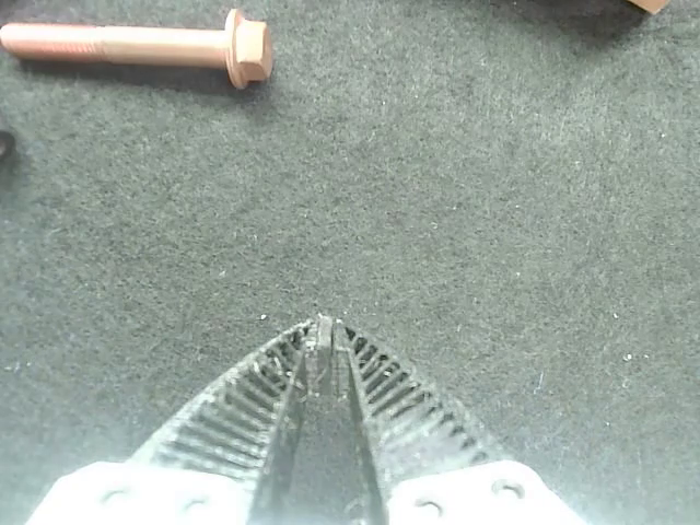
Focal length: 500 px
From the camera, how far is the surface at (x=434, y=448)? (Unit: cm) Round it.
Close to 9cm.
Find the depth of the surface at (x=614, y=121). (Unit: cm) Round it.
The surface at (x=614, y=121) sits about 16cm away.
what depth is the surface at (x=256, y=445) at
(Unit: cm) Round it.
Maybe 9cm.
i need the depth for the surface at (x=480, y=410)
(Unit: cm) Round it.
Roughly 14cm from the viewpoint.
